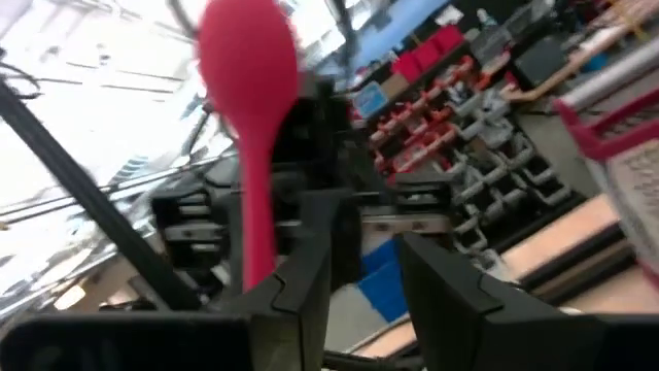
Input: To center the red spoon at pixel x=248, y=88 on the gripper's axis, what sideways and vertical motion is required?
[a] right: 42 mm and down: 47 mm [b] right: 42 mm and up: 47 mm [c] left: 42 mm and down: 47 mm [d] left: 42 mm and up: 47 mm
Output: [d] left: 42 mm and up: 47 mm
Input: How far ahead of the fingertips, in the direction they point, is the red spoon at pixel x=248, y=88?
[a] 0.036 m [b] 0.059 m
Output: [a] 0.036 m
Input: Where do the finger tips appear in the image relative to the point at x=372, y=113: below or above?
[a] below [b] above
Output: [a] below
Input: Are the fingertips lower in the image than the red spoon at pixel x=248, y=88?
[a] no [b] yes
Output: [b] yes
